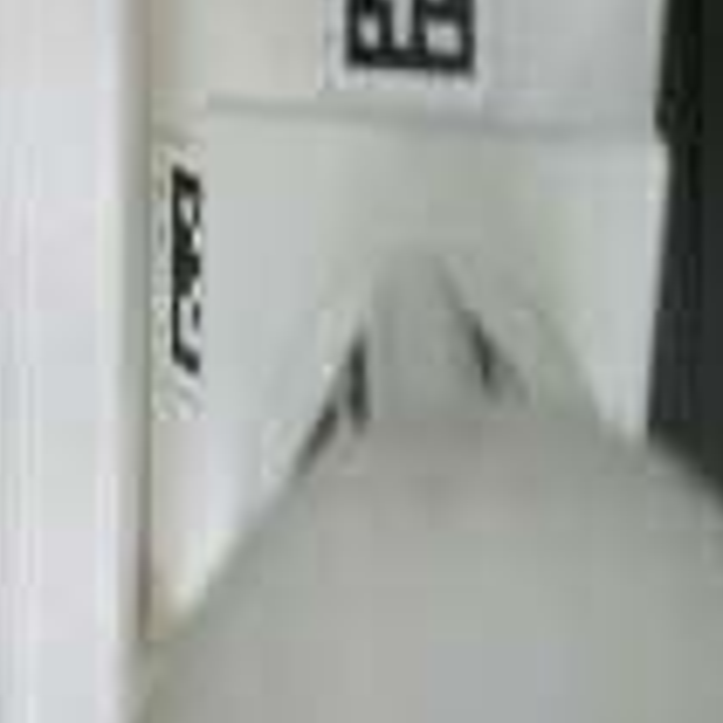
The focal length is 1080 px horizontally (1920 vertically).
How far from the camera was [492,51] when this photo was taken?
0.174 m

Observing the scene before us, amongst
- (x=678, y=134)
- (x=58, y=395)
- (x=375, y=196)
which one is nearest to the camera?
(x=375, y=196)

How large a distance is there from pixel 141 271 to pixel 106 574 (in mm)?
28

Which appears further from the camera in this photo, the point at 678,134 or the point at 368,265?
the point at 678,134

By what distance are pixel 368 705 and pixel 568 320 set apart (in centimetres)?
6.8

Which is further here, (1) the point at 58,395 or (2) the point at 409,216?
(1) the point at 58,395

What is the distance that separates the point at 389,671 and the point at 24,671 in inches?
4.74

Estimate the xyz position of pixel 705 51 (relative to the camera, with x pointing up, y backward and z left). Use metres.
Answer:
(0.030, -0.190, -0.060)

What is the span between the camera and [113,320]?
0.166 metres

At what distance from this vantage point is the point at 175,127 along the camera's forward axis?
0.176 meters

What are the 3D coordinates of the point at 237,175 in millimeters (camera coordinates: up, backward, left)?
(12, -129, 15)

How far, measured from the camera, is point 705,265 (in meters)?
0.197

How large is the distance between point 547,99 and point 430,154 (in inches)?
2.12

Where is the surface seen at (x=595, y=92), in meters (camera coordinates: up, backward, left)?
(0.025, -0.180, -0.039)

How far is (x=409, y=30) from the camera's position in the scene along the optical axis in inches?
6.70

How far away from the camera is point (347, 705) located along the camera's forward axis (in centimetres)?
7.1

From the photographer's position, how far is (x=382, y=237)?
0.426ft

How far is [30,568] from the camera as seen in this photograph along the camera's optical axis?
17.3 cm

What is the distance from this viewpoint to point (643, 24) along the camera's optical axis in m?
0.181

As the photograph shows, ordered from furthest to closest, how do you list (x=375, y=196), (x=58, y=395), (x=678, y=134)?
1. (x=678, y=134)
2. (x=58, y=395)
3. (x=375, y=196)

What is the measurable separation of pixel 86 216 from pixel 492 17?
66mm
